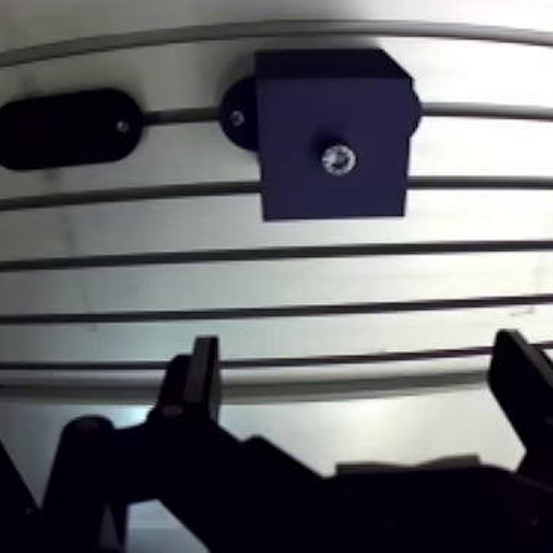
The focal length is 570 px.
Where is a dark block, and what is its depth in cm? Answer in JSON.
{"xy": [333, 90], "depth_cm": 24.9}
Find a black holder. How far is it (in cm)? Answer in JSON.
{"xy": [63, 130], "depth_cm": 31.3}
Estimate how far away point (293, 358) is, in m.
0.44
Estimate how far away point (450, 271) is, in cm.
38.9
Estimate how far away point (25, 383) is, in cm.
45.9
